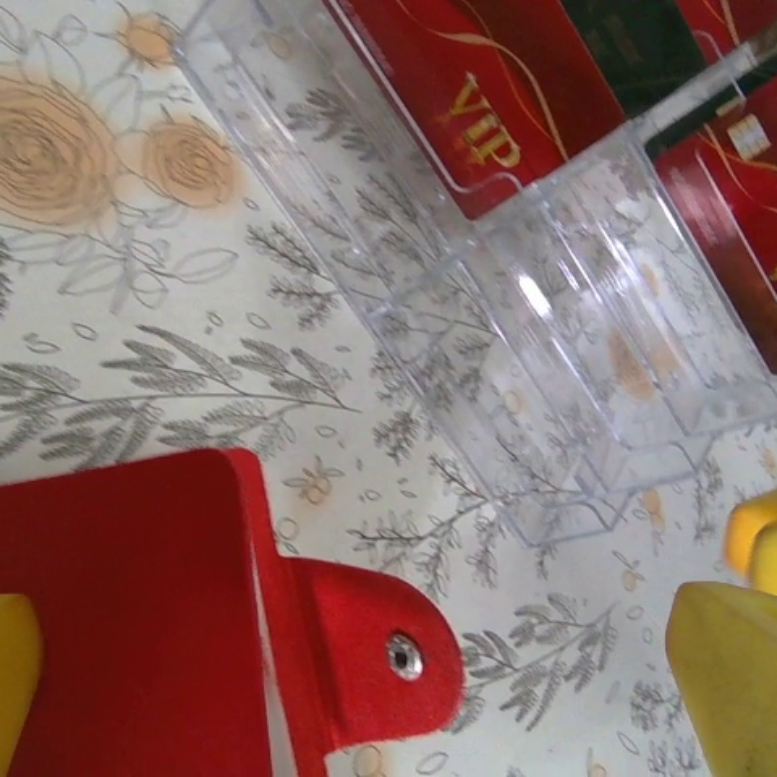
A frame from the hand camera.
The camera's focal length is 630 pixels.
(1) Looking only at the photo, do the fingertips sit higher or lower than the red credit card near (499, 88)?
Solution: lower
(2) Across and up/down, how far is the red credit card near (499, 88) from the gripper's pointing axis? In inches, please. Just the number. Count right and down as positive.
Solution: [+1.7, -2.8]
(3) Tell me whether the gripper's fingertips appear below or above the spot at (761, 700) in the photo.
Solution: above
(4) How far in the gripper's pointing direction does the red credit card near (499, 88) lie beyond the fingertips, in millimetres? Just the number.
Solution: 133
